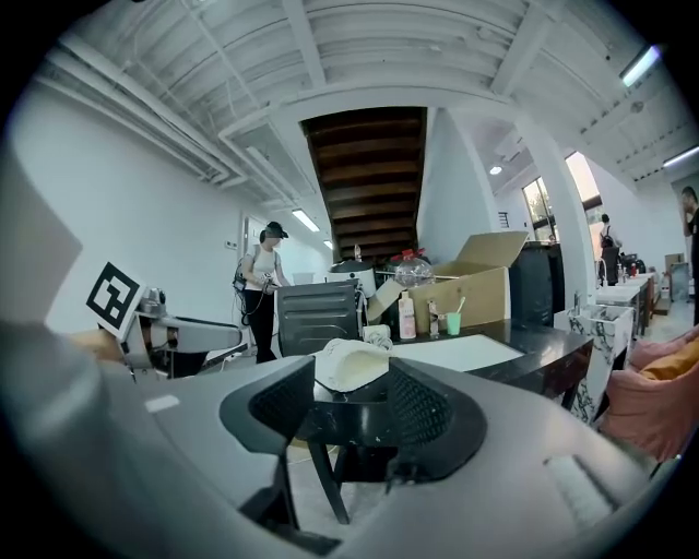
how far between the spot at column 374, row 245 and the spot at column 391, row 137
In m, please. Leave out the unit. 1.57
What's nearer the camera in this picture, the spot at column 374, row 245 or the spot at column 391, row 137? spot at column 391, row 137
Give me the range from the camera to the spot at column 409, row 209. In m, please. Leave out the unit. 2.04
how far is the spot at column 248, row 225 from the spot at column 442, row 171 in real life
In m, please. Leave out the unit. 2.69
